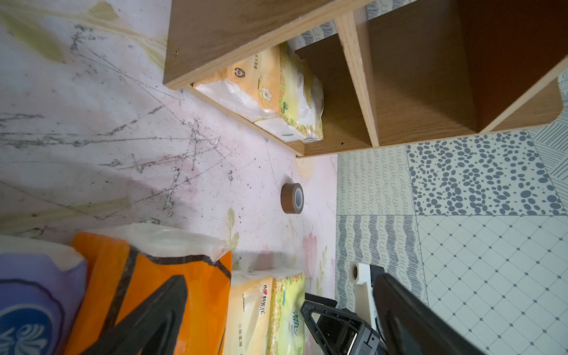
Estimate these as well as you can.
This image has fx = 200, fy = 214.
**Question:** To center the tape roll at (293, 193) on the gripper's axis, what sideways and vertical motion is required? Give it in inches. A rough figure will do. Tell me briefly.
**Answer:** Move the gripper 1 in right and 4 in down.

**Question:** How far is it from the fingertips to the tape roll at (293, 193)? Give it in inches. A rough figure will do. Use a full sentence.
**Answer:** The separation between the fingertips and the tape roll at (293, 193) measures 11 in.

